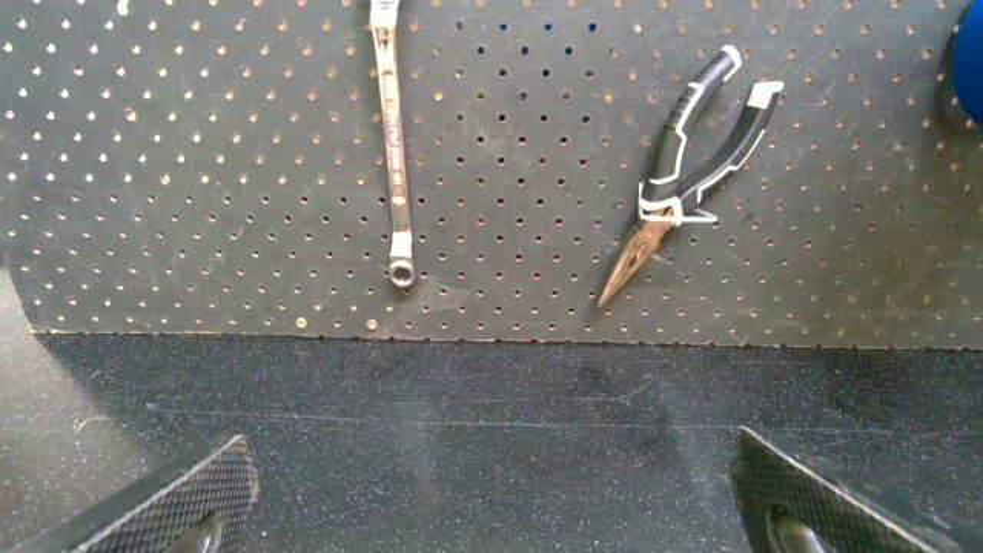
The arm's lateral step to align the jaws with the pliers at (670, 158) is 3.9 inches to the right.
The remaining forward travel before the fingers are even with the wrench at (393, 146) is 9.3 inches.
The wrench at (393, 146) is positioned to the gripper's left.
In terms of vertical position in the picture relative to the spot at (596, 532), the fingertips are further up.
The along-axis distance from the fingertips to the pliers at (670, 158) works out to 9.3 inches.
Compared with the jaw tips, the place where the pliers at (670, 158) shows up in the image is higher.
